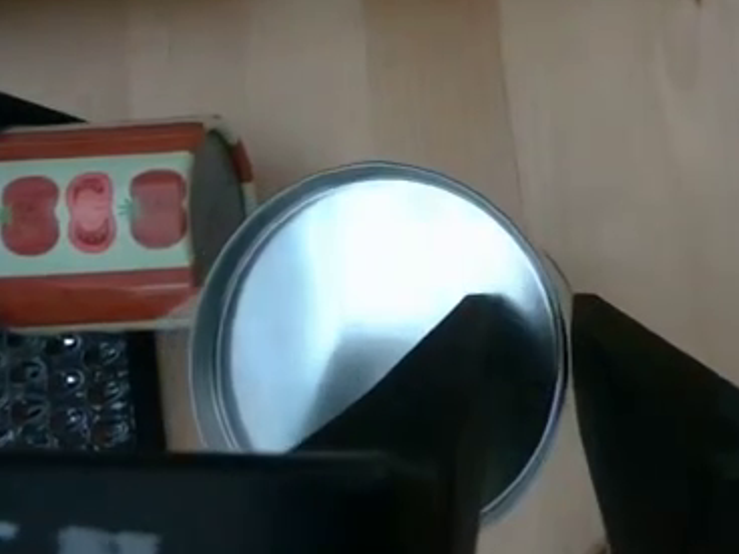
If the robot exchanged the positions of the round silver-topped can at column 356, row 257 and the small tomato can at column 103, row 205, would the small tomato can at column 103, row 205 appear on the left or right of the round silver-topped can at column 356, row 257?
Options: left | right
right

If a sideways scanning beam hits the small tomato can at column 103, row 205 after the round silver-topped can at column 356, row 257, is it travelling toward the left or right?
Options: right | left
left

